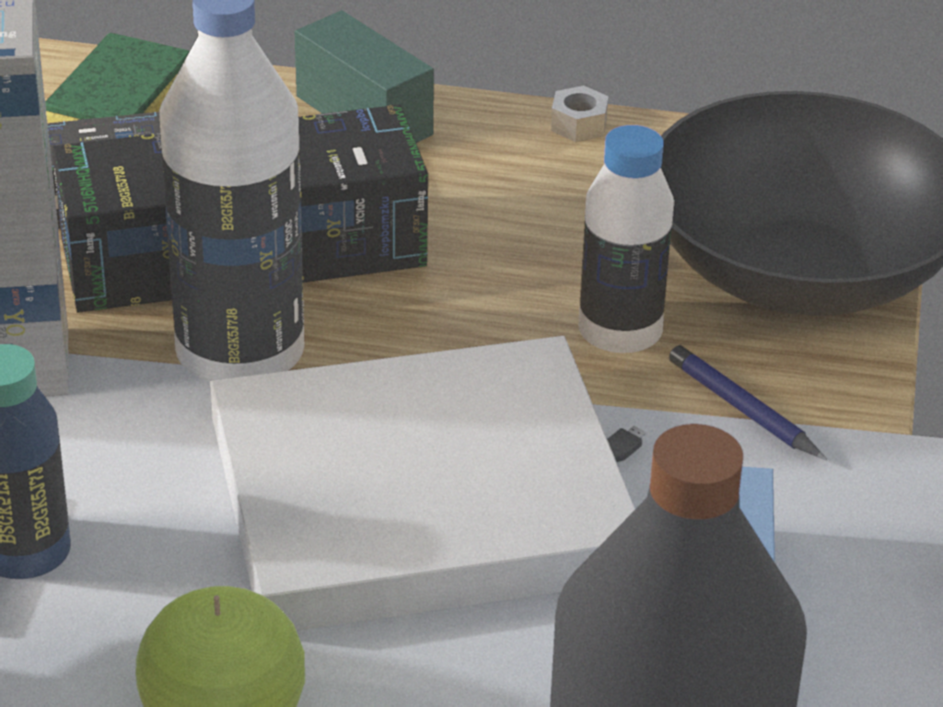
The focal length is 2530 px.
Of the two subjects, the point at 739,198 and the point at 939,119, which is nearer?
the point at 739,198

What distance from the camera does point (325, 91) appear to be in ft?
5.018

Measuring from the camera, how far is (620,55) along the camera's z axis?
317.4 centimetres

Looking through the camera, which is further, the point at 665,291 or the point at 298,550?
the point at 665,291

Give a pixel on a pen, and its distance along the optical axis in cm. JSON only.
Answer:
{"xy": [743, 400], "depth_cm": 132.5}

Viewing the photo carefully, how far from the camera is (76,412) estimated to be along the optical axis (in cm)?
132.1

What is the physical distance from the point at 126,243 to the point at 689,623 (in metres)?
0.600

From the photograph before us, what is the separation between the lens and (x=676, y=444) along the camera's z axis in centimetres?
83.8

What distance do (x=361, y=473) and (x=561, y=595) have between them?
369 millimetres

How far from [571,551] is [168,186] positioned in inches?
10.98

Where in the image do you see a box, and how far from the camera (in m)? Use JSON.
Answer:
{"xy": [416, 480], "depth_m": 1.246}

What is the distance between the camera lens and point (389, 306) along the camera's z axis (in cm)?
139.8

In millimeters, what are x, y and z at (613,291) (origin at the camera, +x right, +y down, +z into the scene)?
(76, -33, 1345)

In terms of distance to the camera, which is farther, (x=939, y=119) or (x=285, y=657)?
(x=939, y=119)

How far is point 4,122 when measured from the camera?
1.220 metres

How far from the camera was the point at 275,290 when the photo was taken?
4.301 ft

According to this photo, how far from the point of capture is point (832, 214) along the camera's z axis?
1.464 m

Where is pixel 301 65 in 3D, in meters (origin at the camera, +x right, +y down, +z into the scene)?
(-0.103, -0.175, 1.538)

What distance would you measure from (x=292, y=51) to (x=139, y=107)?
66.46 inches
